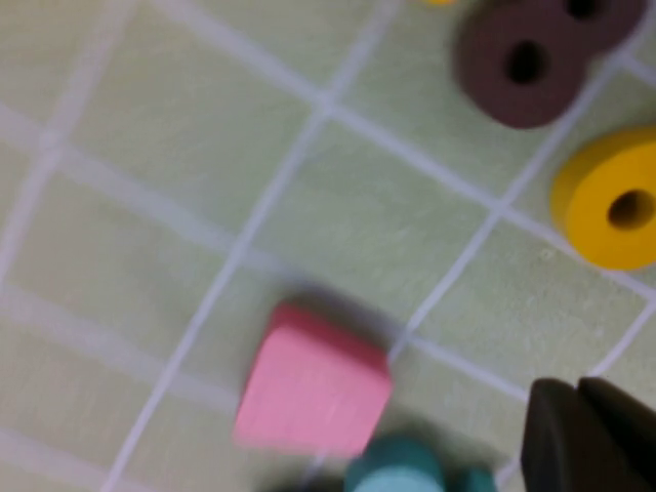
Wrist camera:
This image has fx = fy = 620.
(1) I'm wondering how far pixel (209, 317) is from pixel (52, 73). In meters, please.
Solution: 0.06 m
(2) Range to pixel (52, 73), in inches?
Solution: 5 in
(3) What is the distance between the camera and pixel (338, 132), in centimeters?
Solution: 13 cm
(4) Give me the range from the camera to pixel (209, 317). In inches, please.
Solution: 6 in
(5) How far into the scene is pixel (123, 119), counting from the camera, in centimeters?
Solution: 13 cm
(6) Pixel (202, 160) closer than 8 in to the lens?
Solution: yes
